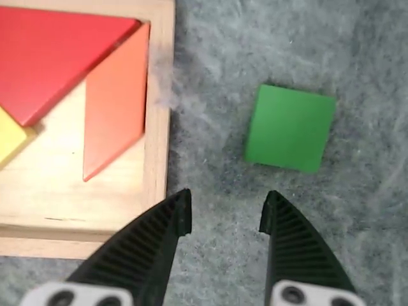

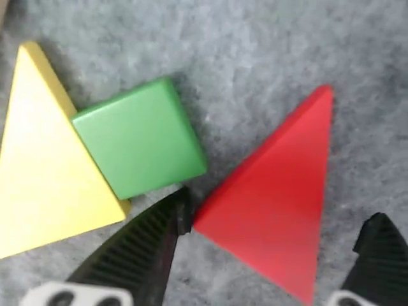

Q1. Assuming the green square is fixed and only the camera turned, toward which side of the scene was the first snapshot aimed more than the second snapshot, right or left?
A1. Left.

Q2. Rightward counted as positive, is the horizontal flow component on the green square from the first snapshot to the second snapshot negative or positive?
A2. Negative.

